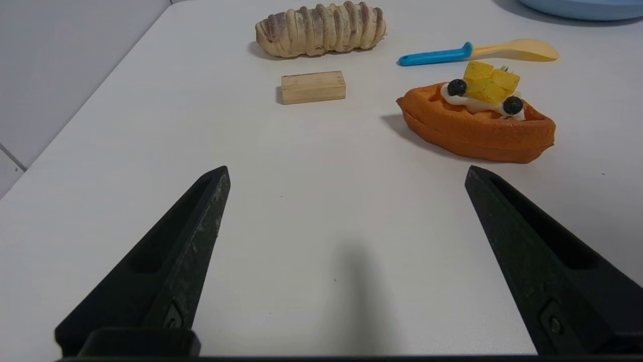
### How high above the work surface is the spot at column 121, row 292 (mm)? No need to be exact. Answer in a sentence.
It's 108 mm up.

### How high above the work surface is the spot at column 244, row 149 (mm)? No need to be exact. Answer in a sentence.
It's 0 mm up.

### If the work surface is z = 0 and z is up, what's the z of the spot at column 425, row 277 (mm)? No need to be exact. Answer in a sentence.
It's 0 mm up.

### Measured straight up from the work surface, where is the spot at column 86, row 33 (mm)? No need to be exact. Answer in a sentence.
It's 47 mm up.

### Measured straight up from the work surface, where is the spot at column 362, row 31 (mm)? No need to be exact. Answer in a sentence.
It's 24 mm up.

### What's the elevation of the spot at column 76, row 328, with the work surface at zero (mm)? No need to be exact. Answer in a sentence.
It's 110 mm up.

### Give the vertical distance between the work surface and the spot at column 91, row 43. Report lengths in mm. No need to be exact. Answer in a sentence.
It's 37 mm up.

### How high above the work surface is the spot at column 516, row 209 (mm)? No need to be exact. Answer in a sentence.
Its height is 95 mm.

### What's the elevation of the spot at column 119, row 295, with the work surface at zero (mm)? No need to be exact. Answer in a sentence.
It's 108 mm up.

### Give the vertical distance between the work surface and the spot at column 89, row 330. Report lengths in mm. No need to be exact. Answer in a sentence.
Its height is 110 mm.

